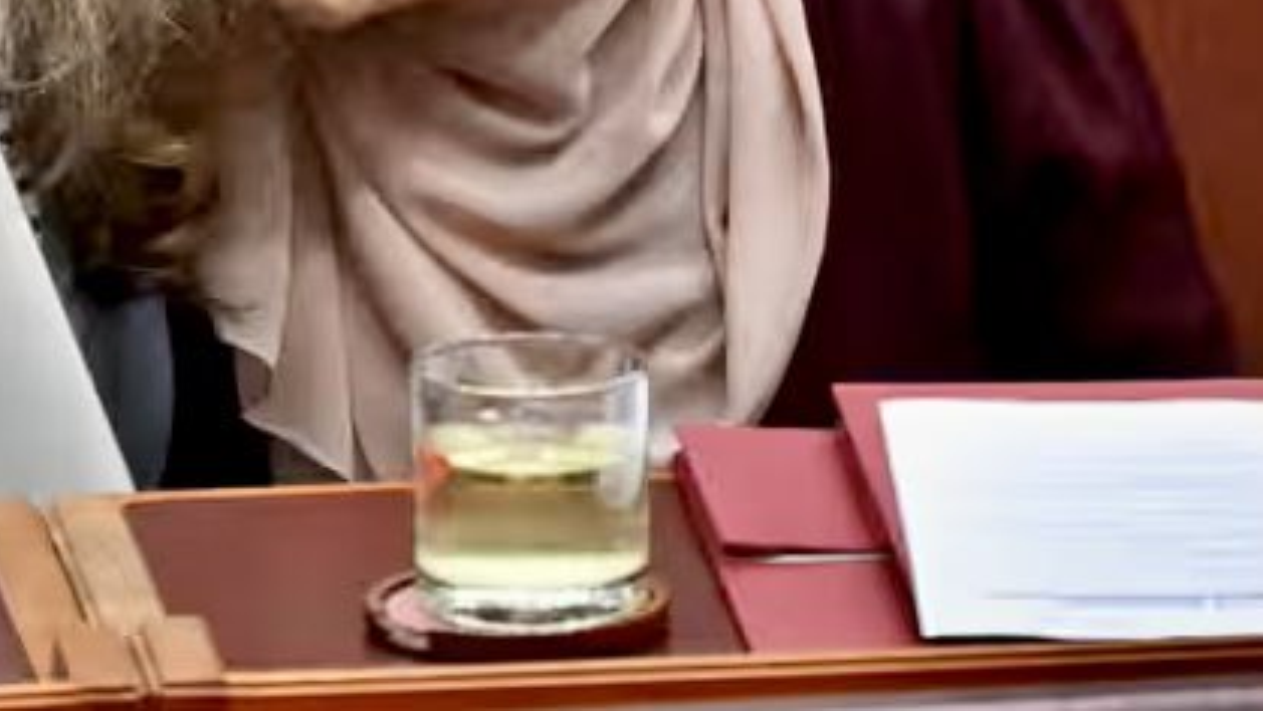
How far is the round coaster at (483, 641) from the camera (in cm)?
470.0
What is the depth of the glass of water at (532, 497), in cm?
471.9
